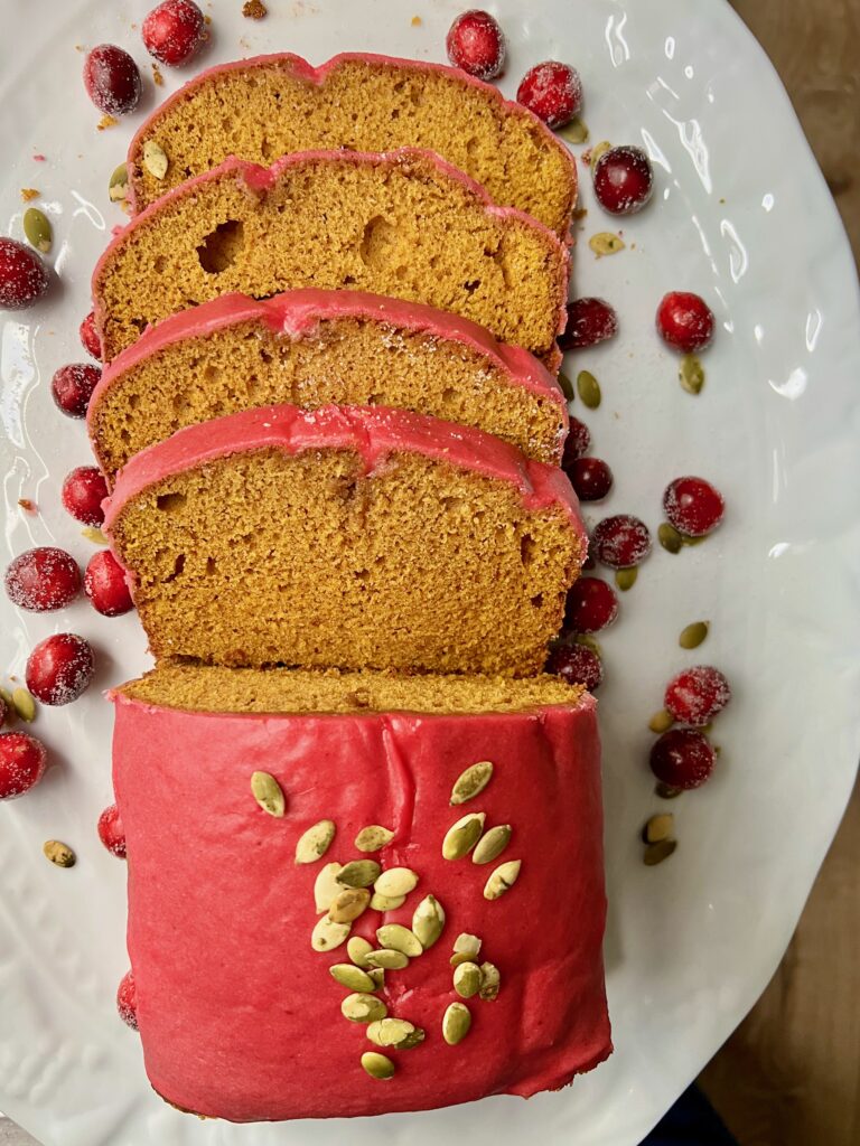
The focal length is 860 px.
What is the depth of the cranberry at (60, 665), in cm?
24.1
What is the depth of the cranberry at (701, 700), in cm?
26.6
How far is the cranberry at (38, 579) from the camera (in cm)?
25.3
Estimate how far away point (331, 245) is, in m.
0.216
